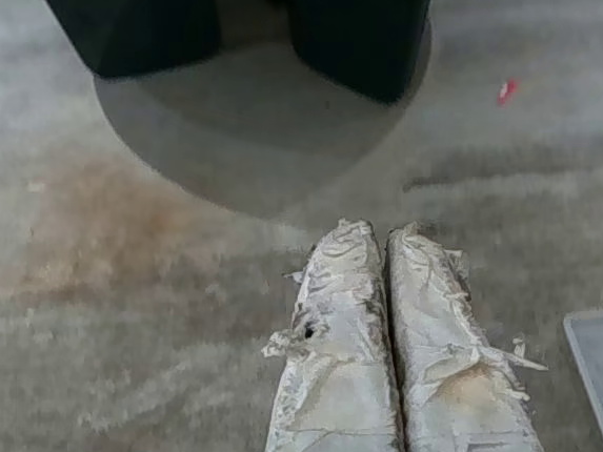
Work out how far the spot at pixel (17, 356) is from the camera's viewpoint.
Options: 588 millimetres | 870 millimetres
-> 870 millimetres
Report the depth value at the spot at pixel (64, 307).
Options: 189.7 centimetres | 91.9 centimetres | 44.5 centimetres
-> 91.9 centimetres
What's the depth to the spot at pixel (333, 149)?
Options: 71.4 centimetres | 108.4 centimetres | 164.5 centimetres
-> 108.4 centimetres
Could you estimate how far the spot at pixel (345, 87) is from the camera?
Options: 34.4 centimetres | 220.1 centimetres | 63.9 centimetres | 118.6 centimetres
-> 118.6 centimetres
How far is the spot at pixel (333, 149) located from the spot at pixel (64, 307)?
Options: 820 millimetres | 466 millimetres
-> 466 millimetres
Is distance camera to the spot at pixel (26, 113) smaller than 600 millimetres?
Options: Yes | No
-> No
